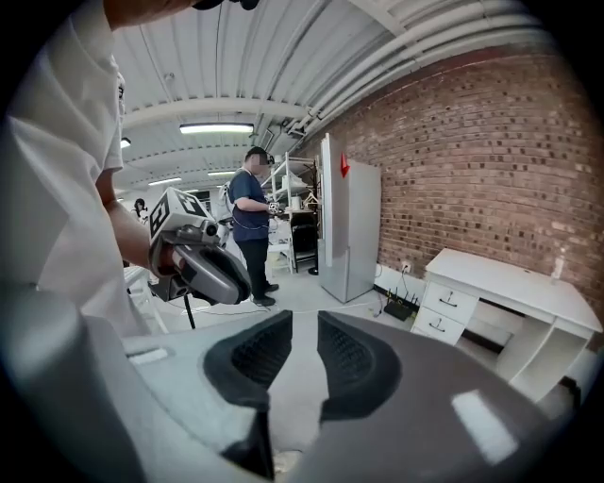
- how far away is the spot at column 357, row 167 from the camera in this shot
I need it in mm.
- 1289 mm.
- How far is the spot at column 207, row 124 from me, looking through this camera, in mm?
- 1805 mm.
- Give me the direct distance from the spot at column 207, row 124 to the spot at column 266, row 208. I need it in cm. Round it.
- 215 cm.
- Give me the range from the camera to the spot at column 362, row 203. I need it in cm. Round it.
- 140 cm.
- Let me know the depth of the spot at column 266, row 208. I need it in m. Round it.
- 1.38 m.
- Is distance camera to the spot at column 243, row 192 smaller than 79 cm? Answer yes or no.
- No.
